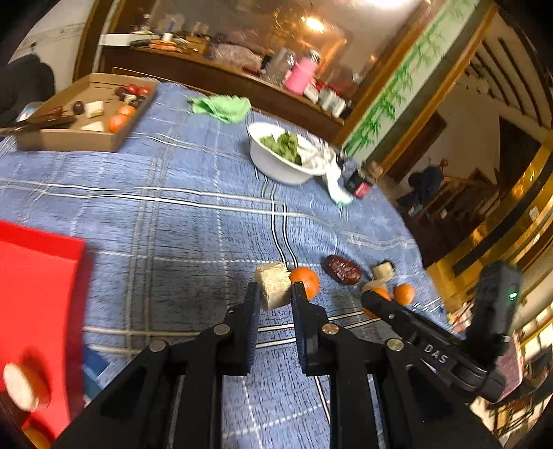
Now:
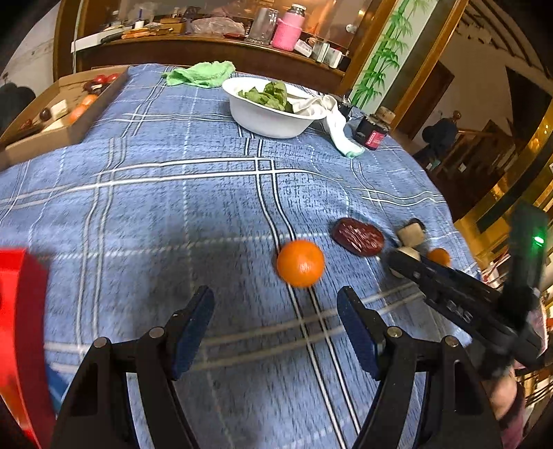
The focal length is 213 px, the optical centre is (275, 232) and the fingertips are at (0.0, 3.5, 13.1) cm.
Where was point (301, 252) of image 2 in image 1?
[305, 275]
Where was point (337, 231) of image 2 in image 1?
[327, 264]
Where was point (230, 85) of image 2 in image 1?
[254, 131]
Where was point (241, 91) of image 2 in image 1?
[262, 138]
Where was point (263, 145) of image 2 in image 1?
[276, 190]
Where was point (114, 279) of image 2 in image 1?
[164, 279]
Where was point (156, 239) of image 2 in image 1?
[198, 253]
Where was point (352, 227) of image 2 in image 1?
[339, 262]
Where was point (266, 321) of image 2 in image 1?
[277, 322]
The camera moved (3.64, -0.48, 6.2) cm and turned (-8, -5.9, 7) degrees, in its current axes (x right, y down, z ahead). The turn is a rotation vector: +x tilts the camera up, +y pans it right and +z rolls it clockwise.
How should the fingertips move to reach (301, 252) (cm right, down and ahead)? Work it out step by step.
Match in image 1: (305, 275)
Lens distortion: small
Without the rotation = (305, 275) rotated by (8, 5.9, -7) degrees = (330, 240)
Shift in x = 330 - 301 = 29 px
Pixels from centre = 330 - 275 = 55 px
Depth = (focal length * move right - pixels from centre * move ahead) / shift = (213 * 3.64 - 55 * 6.2) / 29 = (775.32 - 341) / 29 = 434.32 / 29 = 15.0 cm
Right of the camera = (x - centre x) * depth / focal length = (301 - 275) * 15.0 / 213 = 1.8 cm
Down from the camera = (y - centre y) * depth / focal length = (252 - 232) * 15.0 / 213 = 1.4 cm
Offset = (right, down, depth) - fingertips = (1.8, 1.4, 15.0) - (0.0, 3.5, 13.1) = (1.8, -2.1, 1.9) cm
Would the fingertips close on that exact spot? no
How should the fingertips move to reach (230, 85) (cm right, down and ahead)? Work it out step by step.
Match in image 1: (254, 131)
Lens distortion: too large to triangulate
Depth by eye ~ 23.5 cm
Right of the camera ~ -6.2 cm
Down from the camera ~ -20.1 cm
Offset = (right, down, depth) - fingertips = (-6.2, -20.1, 23.5) - (0.0, 3.5, 13.1) = (-6.2, -23.6, 10.4) cm
Would the fingertips close on that exact spot? no
